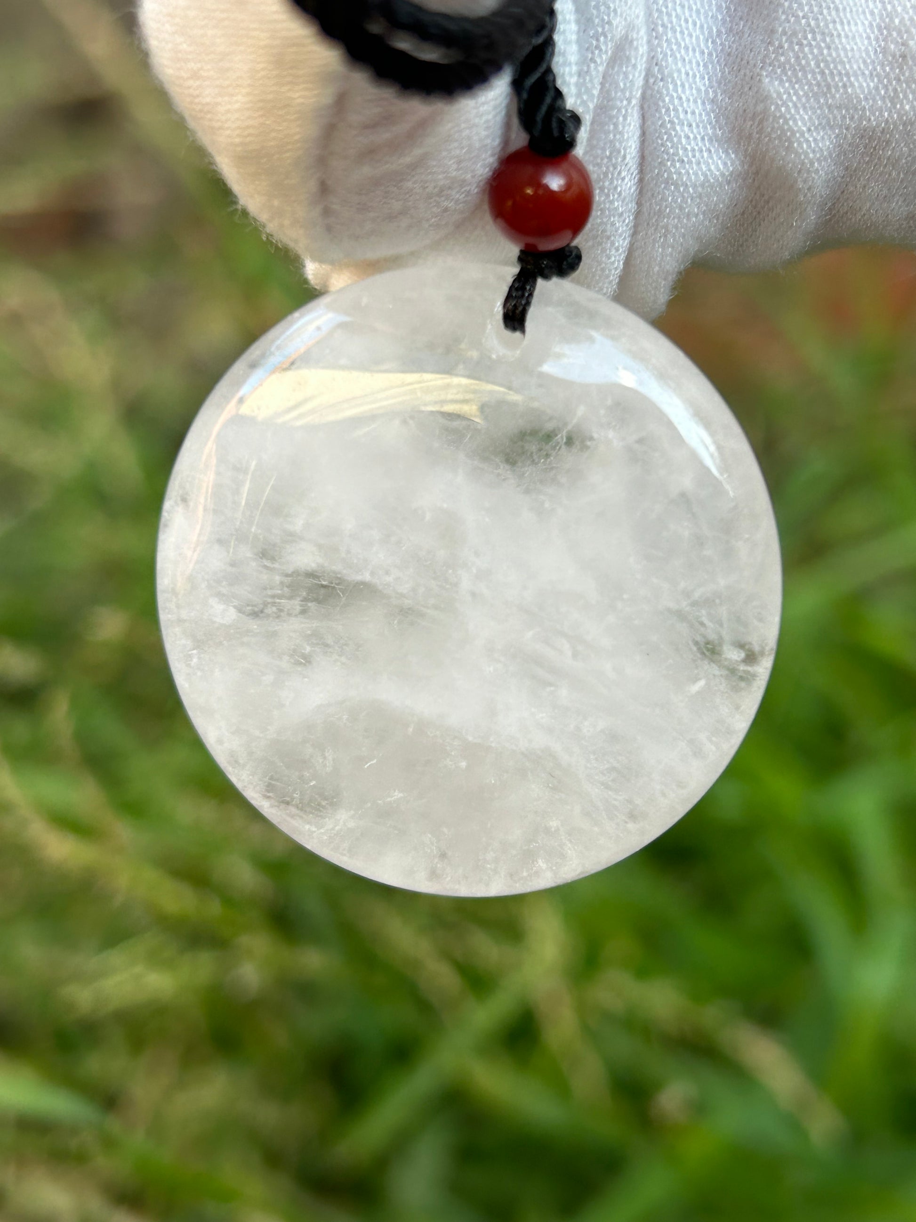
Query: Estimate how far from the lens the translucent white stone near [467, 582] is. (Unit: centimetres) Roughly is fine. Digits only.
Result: 11
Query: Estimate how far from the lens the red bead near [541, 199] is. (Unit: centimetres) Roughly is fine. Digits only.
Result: 10
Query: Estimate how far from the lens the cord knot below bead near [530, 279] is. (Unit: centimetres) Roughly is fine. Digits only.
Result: 11
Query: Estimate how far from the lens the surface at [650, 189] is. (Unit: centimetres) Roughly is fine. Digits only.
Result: 11
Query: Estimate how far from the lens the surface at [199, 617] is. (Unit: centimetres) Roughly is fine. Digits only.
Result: 11
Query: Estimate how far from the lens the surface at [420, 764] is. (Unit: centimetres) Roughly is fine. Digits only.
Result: 11
